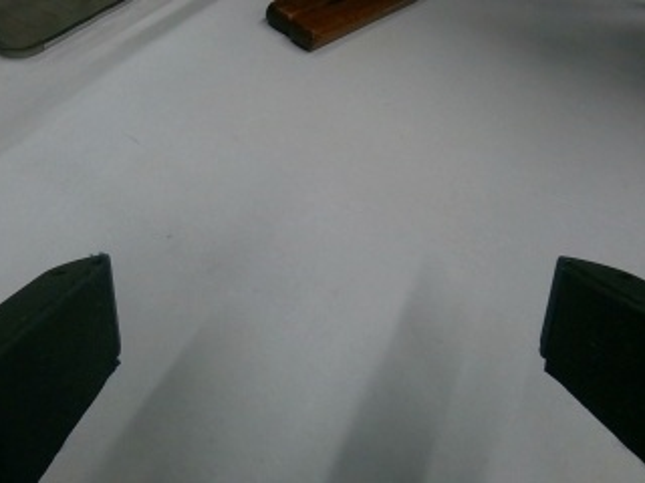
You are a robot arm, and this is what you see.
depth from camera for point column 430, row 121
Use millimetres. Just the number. 199
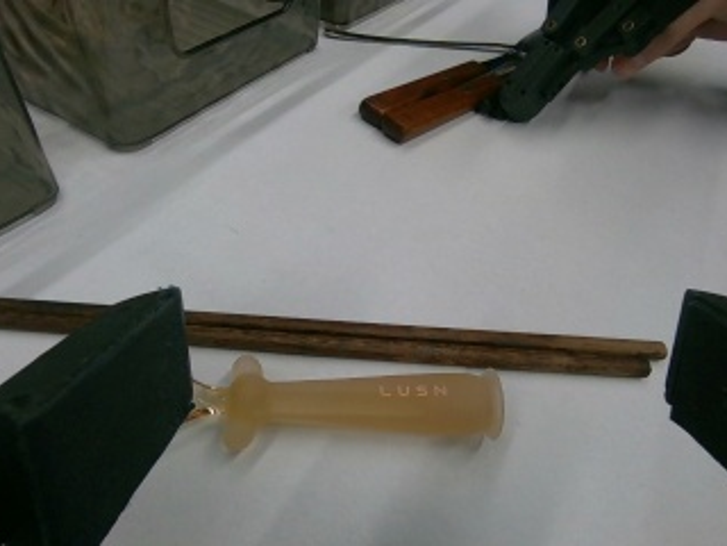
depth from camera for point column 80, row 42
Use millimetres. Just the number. 184
